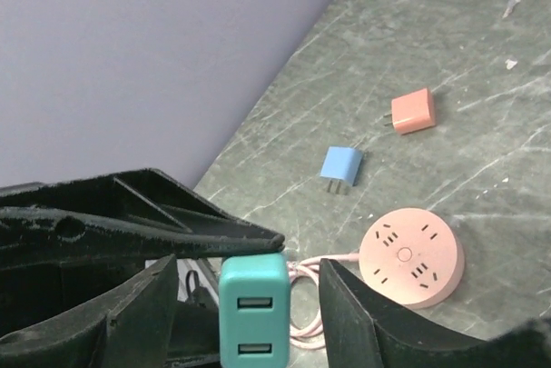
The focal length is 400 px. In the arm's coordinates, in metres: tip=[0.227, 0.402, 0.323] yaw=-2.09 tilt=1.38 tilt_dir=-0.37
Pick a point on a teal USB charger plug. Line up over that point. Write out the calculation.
Teal USB charger plug: at (253, 285)
Going straight down, the gripper lands at: (249, 265)
Gap right in the image ≈ 0.007 m
Gap up in the image ≈ -0.010 m
Image right, in the arm's axes = (cos(yaw), sin(yaw)) = (cos(-2.09), sin(-2.09)) = (-0.496, -0.868)
Image up, in the arm's axes = (-sin(yaw), cos(yaw)) = (0.868, -0.496)
Move = gap right × image right + gap up × image up = 0.007 × (-0.496, -0.868) + (-0.010) × (0.868, -0.496) = (-0.012, -0.001) m
New position = tip + move = (0.227, 0.402) + (-0.012, -0.001) = (0.215, 0.401) m
Distance to move = √((-0.012)² + (-0.001)²) = 0.012 m
Lined up to begin with (within 0.02 m)? 0.012 < 0.02, so yes
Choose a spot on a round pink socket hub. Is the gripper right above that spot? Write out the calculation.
Round pink socket hub: at (411, 252)
Going straight down, the gripper lands at: (249, 265)
Gap right in the image ≈ -0.024 m (measured parallel to the ground, though from here the point appears right of the landing spot)
Gap up in the image ≈ 0.094 m
Image right, in the arm's axes = (cos(yaw), sin(yaw)) = (cos(-2.09), sin(-2.09)) = (-0.496, -0.868)
Image up, in the arm's axes = (-sin(yaw), cos(yaw)) = (0.868, -0.496)
Move = gap right × image right + gap up × image up = -0.024 × (-0.496, -0.868) + 0.094 × (0.868, -0.496) = (0.093, -0.026) m
New position = tip + move = (0.227, 0.402) + (0.093, -0.026) = (0.320, 0.376) m
Distance to move = √(0.093² + (-0.026)²) = 0.097 m
Lined up (within 0.02 m)? 0.097 ≥ 0.02, so no
